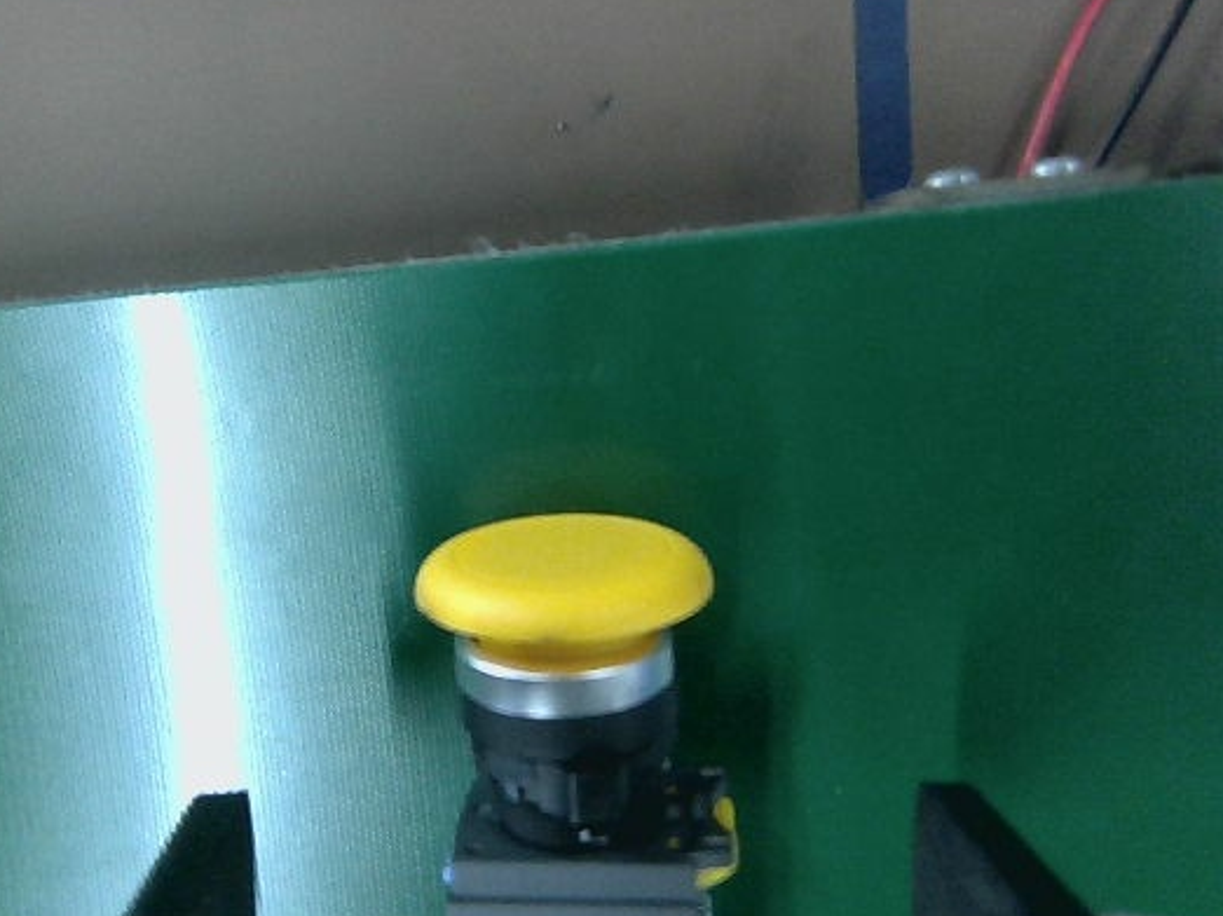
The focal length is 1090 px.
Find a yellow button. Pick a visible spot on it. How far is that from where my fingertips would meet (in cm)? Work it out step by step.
Where the fingertips would meet: at (576, 811), depth: about 16.0 cm
Yellow button: at (556, 584), depth: about 14.5 cm
Forward = object depth - fingertip depth = 14.5 - 16.0 = -1.5 cm
Right of the fingertips: about -0.4 cm
Down from the fingertips: about -3.6 cm
Distance = sqrt(forward^2 + right^2 + down^2) = sqrt((-1.5)^2 + (-0.4)^2 + (-3.6)^2) = 3.9 cm
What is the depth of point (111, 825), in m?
0.18
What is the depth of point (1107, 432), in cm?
15.4
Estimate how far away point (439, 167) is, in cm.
23.1
